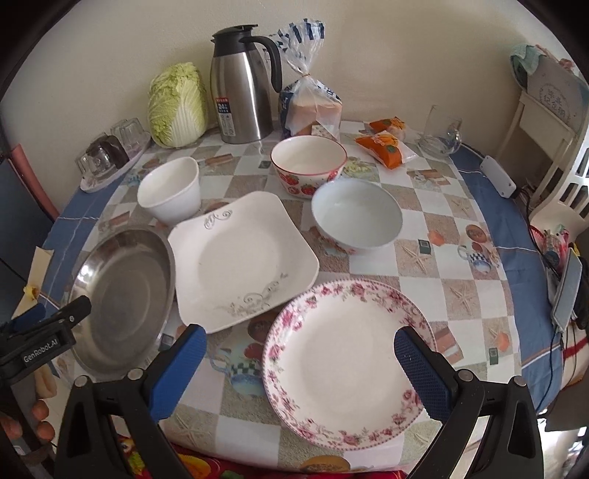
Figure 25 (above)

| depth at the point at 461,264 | 27.9 centimeters |
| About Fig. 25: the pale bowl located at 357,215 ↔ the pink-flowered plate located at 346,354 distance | 17.9 centimeters |
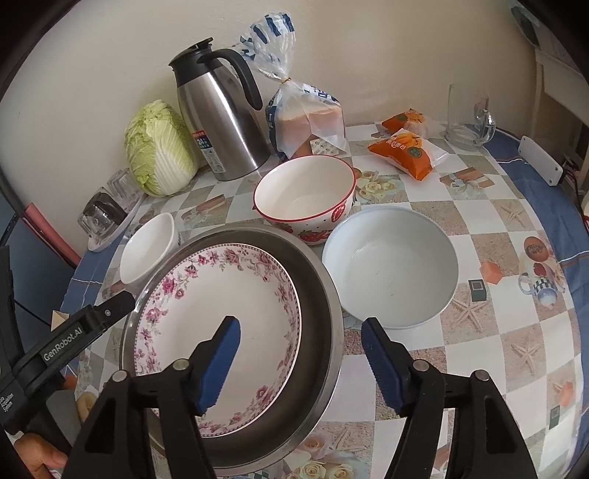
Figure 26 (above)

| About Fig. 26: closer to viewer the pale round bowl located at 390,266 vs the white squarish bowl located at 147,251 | the pale round bowl |
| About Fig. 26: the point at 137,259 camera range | 29.0 centimeters |
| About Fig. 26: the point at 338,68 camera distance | 32.7 centimeters |
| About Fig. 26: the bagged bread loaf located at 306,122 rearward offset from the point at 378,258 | 8.1 centimeters |
